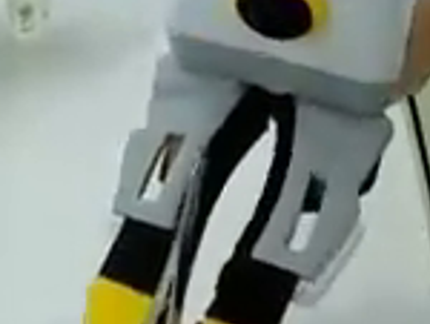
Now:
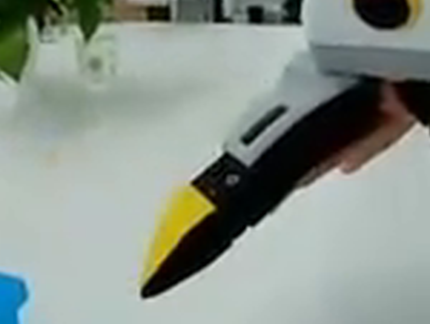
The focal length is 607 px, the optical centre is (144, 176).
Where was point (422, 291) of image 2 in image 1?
[356, 320]
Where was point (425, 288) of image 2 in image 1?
[359, 316]
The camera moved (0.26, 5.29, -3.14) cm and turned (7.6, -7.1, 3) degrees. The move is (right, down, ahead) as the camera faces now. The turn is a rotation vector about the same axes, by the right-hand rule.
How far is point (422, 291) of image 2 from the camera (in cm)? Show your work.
Same point in image 1: (356, 320)
Lens distortion: too large to triangulate
Estimated depth ≈ 34.6 cm
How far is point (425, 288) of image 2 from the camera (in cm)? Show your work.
Same point in image 1: (359, 316)
Lens distortion: too large to triangulate
Estimated depth ≈ 34.9 cm
